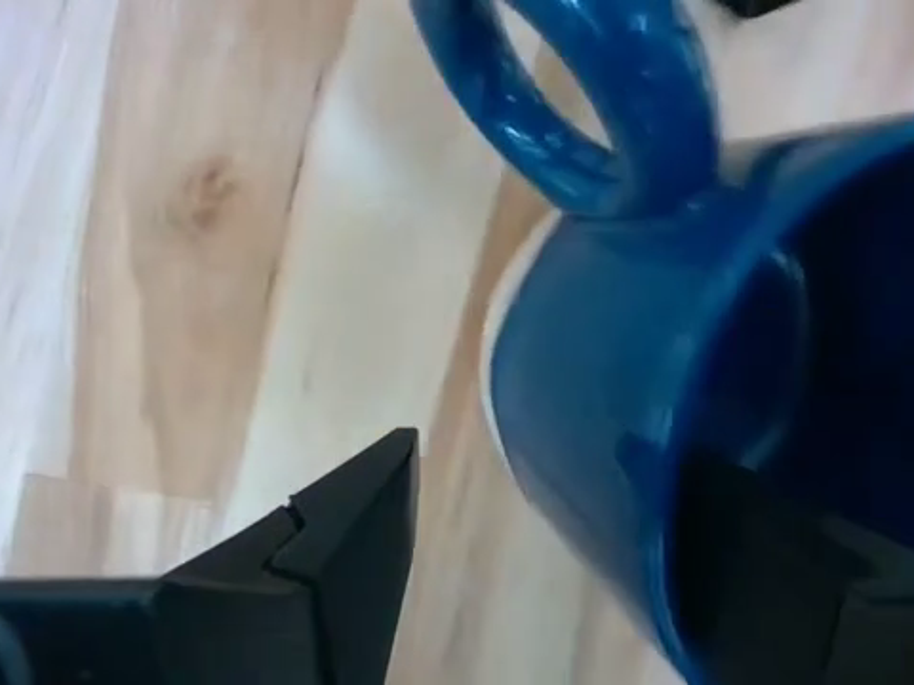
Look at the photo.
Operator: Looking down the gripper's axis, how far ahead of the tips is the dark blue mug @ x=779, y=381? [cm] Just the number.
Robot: 4
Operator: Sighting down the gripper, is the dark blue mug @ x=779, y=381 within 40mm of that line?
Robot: no
